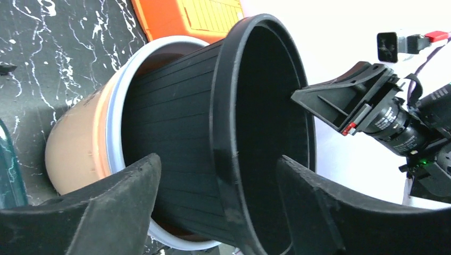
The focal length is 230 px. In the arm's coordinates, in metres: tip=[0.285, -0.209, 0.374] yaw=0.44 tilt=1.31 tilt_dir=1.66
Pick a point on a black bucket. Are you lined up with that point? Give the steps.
Black bucket: pixel (176, 133)
Where the gripper would land if lowered straight down: (217, 157)
Error right in the image ≈ 0.010 m (measured in the arm's xy plane; from this camera angle, the point appears left of the landing spot)
Error up in the image ≈ 0.026 m
Image right, in the arm's axes = (cos(yaw), sin(yaw)) = (cos(0.44), sin(0.44)) = (0.905, 0.426)
Image up, in the arm's axes = (-sin(yaw), cos(yaw)) = (-0.426, 0.905)
Move = error right × image right + error up × image up = 0.010 × (0.905, 0.426) + 0.026 × (-0.426, 0.905) = (-0.002, 0.028) m
Goal = tip + move = (0.285, -0.209) + (-0.002, 0.028) = (0.283, -0.181) m
Distance to move = √((-0.002)² + 0.028²) = 0.028 m
Lined up (within 0.02 m)? 0.028 ≥ 0.02, so no
